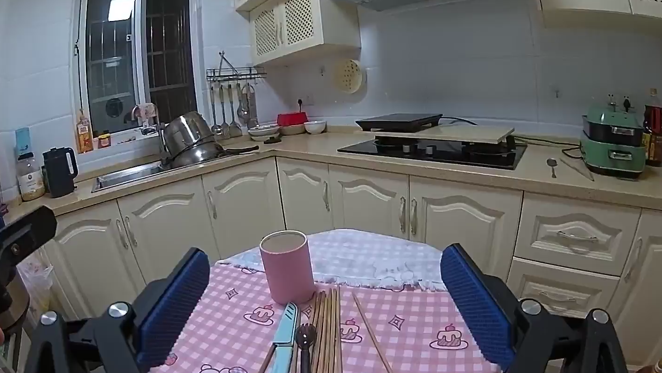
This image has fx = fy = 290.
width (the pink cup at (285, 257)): 3.1in
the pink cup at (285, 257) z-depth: 17.4in
